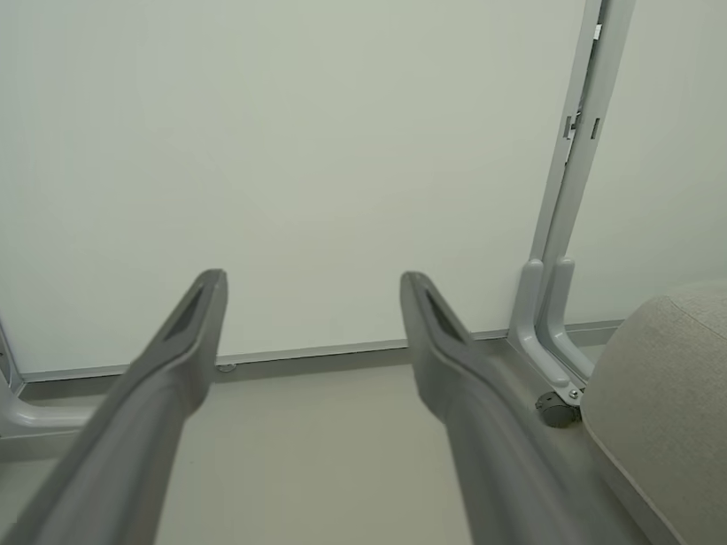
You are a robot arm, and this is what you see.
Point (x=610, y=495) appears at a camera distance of 26.6 inches.
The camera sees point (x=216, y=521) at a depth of 23.0 inches.
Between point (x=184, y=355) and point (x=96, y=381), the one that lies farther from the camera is point (x=96, y=381).
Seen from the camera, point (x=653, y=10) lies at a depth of 27.7 inches.
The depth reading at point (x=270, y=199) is 26.2 inches.
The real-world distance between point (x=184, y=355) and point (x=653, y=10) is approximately 35.1 inches.
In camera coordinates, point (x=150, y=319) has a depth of 27.4 inches.
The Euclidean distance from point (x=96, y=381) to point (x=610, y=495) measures 33.7 inches.
